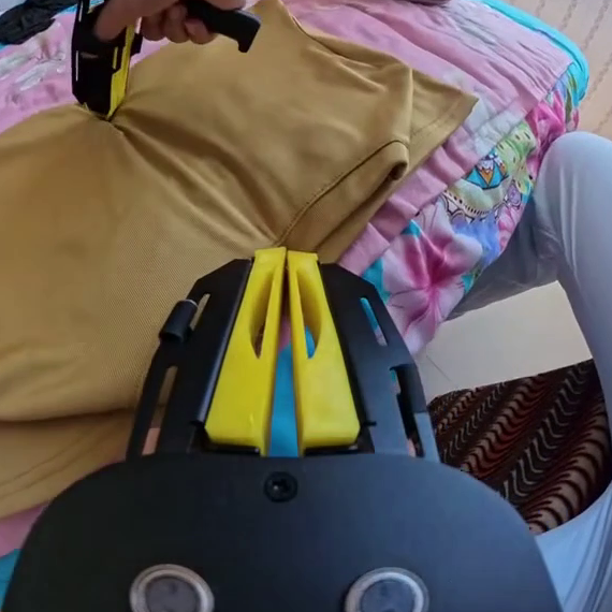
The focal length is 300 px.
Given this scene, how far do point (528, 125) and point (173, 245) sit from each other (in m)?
0.466

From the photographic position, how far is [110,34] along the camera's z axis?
12.5 centimetres

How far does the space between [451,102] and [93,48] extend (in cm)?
33.1

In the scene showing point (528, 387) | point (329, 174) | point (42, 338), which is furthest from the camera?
point (528, 387)

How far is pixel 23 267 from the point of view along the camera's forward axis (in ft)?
0.505

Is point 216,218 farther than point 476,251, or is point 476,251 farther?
point 476,251

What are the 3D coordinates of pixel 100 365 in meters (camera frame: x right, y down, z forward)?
(-0.115, 0.038, 0.149)

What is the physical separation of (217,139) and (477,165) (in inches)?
9.79

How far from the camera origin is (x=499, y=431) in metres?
0.391

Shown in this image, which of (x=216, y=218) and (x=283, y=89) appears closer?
(x=216, y=218)

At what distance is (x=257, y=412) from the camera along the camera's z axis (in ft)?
0.229

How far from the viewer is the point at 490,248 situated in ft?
0.934

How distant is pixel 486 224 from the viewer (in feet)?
0.927

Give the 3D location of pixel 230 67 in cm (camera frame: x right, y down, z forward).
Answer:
(-7.7, -24.0, 23.9)

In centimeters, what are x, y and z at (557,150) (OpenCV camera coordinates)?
(38.9, -21.2, 32.3)

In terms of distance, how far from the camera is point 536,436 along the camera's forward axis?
0.309 m

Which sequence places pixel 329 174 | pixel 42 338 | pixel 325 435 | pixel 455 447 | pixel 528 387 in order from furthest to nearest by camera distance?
pixel 455 447
pixel 528 387
pixel 329 174
pixel 42 338
pixel 325 435

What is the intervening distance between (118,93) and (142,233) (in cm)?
14.6

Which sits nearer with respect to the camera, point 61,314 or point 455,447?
point 61,314

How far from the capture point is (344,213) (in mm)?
194

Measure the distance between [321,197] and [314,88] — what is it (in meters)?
0.129

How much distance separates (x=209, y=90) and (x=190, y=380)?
270 millimetres

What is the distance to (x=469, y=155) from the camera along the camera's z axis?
0.806ft
